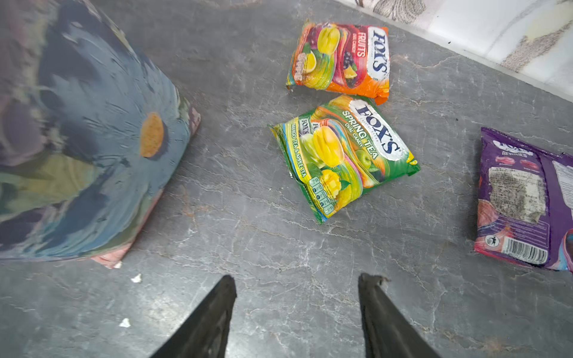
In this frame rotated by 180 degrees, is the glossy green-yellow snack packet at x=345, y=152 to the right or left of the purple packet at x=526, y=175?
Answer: right
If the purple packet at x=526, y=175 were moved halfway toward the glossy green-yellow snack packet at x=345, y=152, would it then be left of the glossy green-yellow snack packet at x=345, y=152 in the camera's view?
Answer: no
